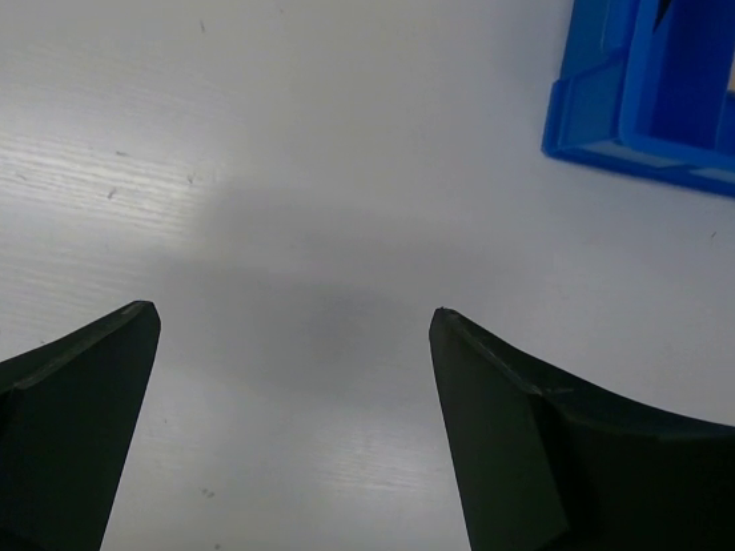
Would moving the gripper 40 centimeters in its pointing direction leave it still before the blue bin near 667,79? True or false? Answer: false
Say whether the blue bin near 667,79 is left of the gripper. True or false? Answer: false
